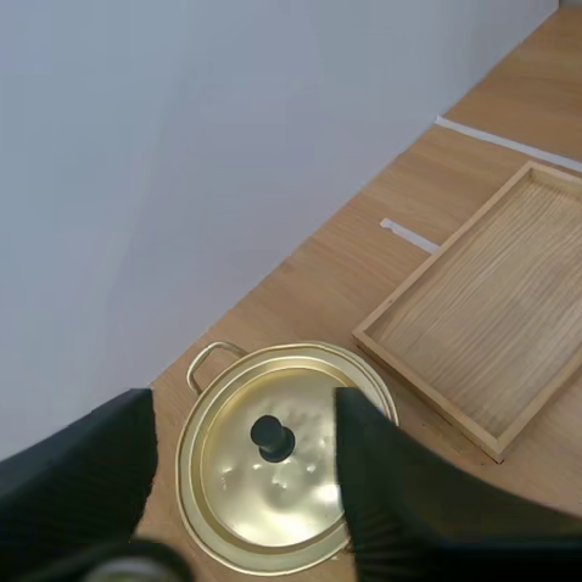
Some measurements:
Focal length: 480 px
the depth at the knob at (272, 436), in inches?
12.8 in
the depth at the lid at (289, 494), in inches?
12.7 in
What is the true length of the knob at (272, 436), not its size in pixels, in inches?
1.3 in
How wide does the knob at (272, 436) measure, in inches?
0.9 in
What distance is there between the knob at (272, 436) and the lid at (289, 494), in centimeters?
4.1 cm
